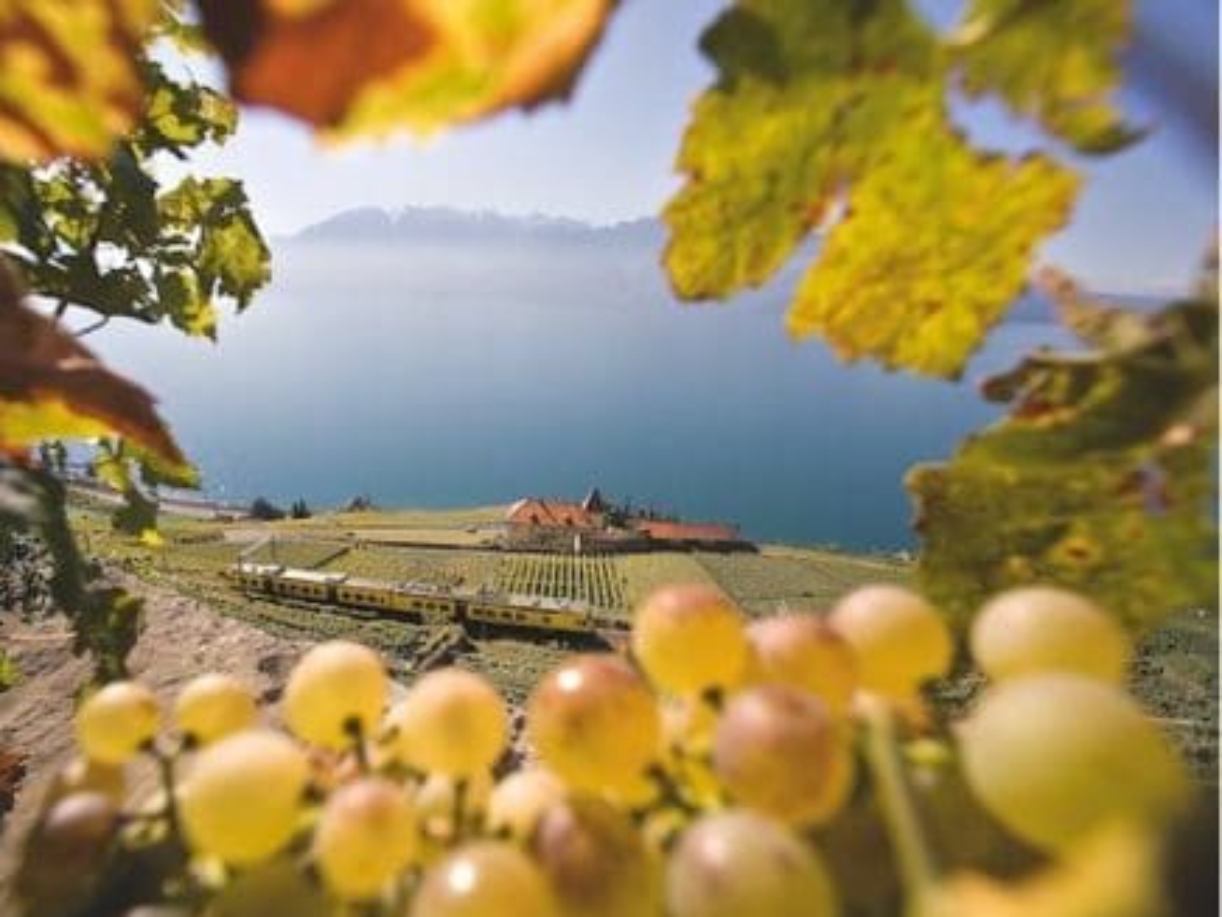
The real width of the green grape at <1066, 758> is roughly 1.7cm.
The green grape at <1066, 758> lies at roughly 9.7cm from the camera.
